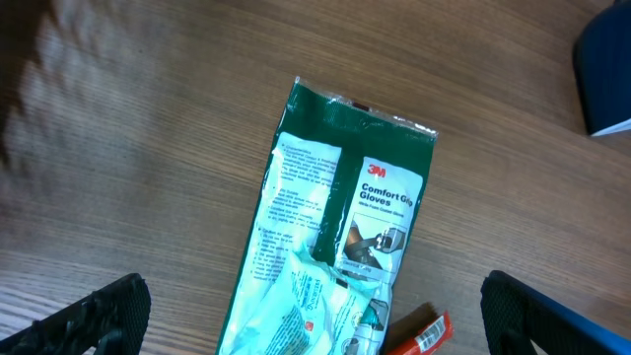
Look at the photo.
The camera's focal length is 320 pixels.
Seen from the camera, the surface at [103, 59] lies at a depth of 10 inches.
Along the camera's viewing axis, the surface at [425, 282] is 11 inches out.
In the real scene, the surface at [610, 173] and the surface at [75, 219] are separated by 19 inches, point to point.
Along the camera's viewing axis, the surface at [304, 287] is 9 inches out.
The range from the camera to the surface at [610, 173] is 13 inches.
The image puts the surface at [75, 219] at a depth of 9 inches.
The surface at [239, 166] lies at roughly 10 inches from the camera.
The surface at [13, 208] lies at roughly 9 inches from the camera.
